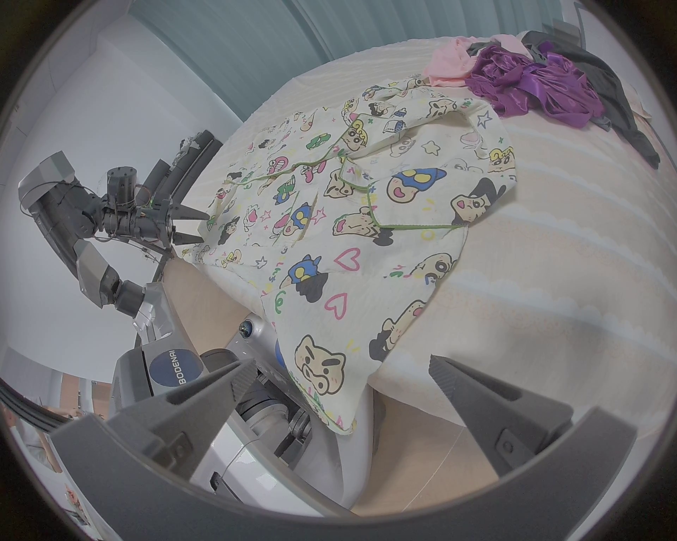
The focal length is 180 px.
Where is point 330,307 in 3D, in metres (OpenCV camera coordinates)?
(-0.005, 0.031, 0.153)

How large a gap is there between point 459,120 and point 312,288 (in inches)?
11.42

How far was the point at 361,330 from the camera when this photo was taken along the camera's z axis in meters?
0.138

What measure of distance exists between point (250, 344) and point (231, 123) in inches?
109.84

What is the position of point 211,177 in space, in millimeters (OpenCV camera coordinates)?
(-500, -371, 589)

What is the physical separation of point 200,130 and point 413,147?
276.6 centimetres

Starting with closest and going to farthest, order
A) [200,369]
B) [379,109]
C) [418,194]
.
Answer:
[418,194]
[200,369]
[379,109]

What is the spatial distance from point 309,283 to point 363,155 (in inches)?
7.65

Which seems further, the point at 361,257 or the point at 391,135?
the point at 391,135

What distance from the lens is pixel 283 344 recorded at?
0.160 m

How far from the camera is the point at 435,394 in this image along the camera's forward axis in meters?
0.110

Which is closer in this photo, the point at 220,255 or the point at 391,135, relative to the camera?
the point at 391,135

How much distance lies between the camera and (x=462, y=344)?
0.111m

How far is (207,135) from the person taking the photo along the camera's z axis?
1.605 metres

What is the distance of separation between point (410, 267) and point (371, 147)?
0.184 m

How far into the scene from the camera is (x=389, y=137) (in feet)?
0.664

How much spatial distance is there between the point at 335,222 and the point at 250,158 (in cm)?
41.1

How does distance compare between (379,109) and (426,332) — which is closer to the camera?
(426,332)

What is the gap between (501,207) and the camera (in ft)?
0.416

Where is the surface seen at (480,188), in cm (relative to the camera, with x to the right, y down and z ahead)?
(11.9, -6.8, 11.9)

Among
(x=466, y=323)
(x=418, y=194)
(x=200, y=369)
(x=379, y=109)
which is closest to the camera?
(x=466, y=323)

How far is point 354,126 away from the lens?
0.219 metres

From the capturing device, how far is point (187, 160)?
1.540m
